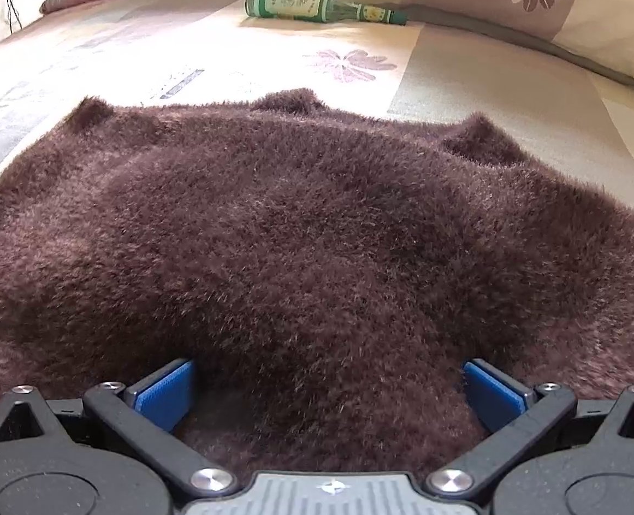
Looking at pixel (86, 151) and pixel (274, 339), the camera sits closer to pixel (274, 339).
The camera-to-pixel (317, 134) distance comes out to 0.219 m.
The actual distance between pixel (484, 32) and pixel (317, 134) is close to 0.471 m.
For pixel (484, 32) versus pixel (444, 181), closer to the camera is pixel (444, 181).
